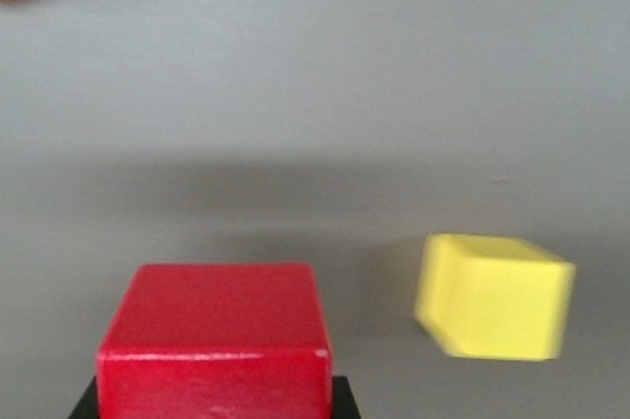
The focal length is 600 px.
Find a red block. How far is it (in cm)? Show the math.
Pixel: (214, 370)
Edge pixels: (99, 402), (330, 402)
Span in pixels = 330 − 99 = 231 px
Real span ≈ 5.0 cm
Distance from the camera = focal length × real span / span in pixels = 600 × 5.0 / 231 = 13.0 cm
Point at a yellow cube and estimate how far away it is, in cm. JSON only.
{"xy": [493, 300], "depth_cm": 26.3}
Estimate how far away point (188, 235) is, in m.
0.31
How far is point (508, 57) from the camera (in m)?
0.30
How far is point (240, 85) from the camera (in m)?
0.29
